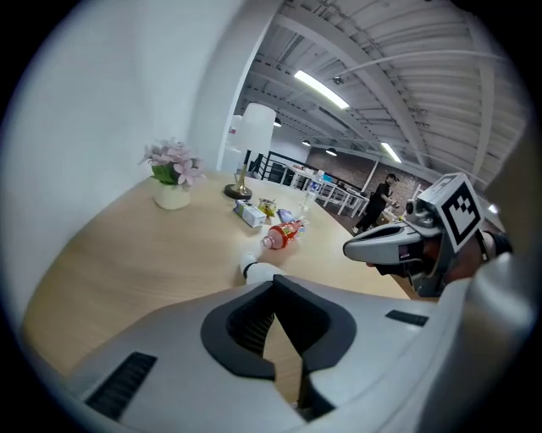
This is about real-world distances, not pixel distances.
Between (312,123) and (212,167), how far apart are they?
4.800 meters

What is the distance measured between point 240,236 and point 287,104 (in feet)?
16.952

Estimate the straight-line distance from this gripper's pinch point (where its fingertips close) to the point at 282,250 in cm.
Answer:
24.0

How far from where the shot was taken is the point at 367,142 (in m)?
3.824

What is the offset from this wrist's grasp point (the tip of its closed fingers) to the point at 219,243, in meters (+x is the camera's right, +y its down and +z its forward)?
(-0.134, 0.019, 0.178)

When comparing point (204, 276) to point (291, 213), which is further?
point (291, 213)

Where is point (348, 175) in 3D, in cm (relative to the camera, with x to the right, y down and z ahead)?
(346.1, -174.5, 521.0)

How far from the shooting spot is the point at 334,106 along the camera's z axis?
9.011 feet

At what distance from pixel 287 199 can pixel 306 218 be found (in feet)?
0.664

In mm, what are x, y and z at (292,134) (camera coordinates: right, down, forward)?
(888, -3530, 5089)

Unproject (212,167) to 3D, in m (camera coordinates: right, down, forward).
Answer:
(-0.537, -0.414, 1.058)

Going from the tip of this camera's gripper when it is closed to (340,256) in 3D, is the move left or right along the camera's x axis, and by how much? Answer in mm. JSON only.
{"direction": "right", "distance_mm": 229}

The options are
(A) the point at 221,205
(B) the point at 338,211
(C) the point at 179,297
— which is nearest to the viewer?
(C) the point at 179,297

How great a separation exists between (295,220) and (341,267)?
0.693 ft

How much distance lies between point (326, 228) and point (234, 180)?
57.3 centimetres

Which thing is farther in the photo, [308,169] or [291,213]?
[308,169]

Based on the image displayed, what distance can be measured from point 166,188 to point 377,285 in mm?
706

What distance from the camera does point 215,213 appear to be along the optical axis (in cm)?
38.9

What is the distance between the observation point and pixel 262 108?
0.373 meters

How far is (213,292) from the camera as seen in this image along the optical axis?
187 mm

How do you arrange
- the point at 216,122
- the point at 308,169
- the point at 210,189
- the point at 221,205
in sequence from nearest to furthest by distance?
1. the point at 221,205
2. the point at 210,189
3. the point at 216,122
4. the point at 308,169

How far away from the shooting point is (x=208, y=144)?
0.941 meters

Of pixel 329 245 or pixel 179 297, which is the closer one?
pixel 179 297

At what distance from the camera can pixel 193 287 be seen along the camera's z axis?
0.179 meters

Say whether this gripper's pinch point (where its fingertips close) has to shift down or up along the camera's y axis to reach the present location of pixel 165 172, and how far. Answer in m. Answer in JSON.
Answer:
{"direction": "up", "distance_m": 0.157}

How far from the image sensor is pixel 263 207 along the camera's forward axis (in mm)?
464

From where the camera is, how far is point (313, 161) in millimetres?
5735
